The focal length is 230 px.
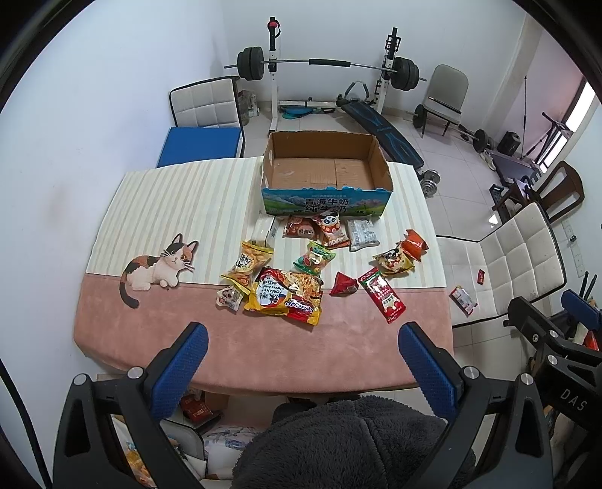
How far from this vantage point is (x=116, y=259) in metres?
0.595

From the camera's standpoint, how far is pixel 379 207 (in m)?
0.607

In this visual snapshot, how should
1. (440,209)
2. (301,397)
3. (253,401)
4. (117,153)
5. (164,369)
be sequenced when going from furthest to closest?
(440,209)
(253,401)
(117,153)
(301,397)
(164,369)

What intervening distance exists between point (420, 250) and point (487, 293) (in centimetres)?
68.8

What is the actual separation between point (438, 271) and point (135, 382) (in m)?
0.691

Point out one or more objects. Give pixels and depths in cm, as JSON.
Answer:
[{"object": "big yellow-and-red noodle bag", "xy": [288, 295], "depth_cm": 51.6}, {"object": "pink-and-cream striped table cloth", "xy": [158, 211], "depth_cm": 67.5}]

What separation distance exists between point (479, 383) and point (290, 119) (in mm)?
2469

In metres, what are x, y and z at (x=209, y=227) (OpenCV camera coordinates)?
(-0.274, -0.080, 0.642)

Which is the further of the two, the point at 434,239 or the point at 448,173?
the point at 448,173

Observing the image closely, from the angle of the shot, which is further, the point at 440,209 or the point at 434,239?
the point at 440,209

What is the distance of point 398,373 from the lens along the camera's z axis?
46.7 cm

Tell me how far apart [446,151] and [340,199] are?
7.352 feet

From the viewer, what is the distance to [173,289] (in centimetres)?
55.8

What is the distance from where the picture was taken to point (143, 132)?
0.835 metres

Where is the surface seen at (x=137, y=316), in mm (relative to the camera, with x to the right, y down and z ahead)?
(-470, 176, 518)

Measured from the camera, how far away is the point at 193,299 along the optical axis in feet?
1.794

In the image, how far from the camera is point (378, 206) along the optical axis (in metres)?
0.606

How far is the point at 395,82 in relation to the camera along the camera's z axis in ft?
4.943
